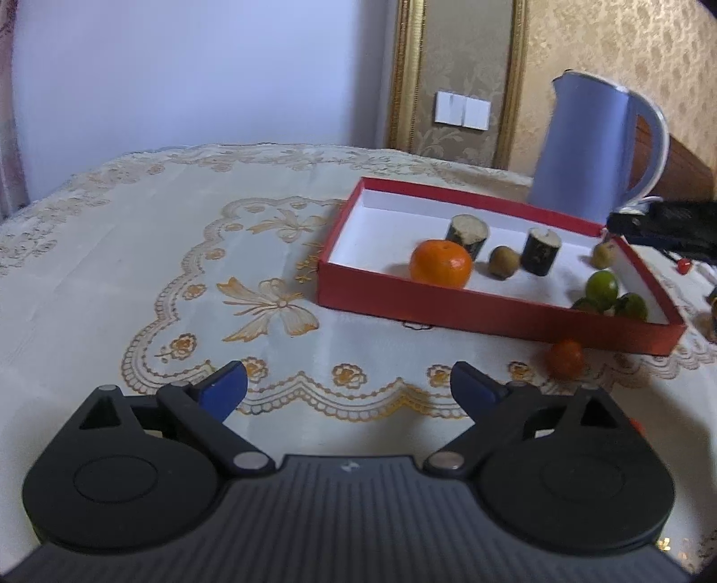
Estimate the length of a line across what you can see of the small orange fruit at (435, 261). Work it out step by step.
Physical span ≈ 4.6 cm
Edge pixels: (410, 257), (472, 268)
Apparent span = √((472 − 410)² + (268 − 257)²) = 63 px
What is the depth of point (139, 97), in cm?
69.9
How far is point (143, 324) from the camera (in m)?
0.188
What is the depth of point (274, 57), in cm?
73.5
